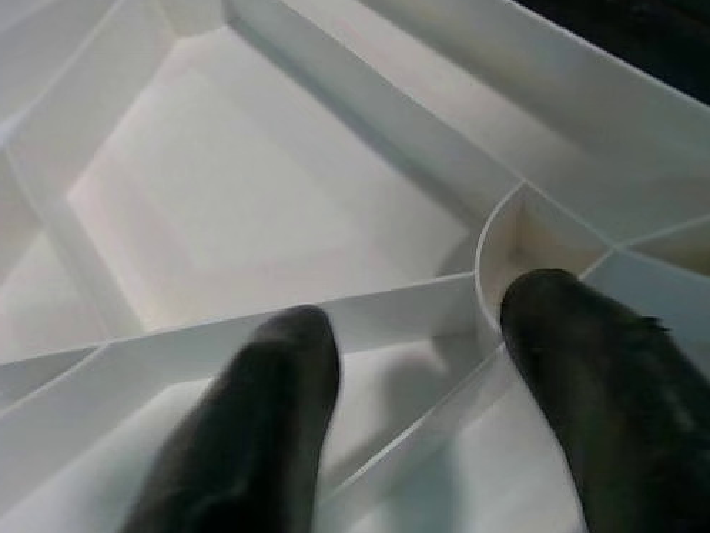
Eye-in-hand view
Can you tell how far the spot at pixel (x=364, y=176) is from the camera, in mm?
Approx. 186 mm.
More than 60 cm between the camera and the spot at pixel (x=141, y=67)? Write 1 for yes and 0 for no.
0
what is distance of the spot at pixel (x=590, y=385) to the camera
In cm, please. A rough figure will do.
Approx. 7 cm.
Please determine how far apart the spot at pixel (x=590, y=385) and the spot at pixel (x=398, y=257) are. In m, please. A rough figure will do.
Approx. 0.10 m.
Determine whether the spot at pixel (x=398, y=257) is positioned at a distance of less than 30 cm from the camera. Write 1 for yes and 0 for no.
1
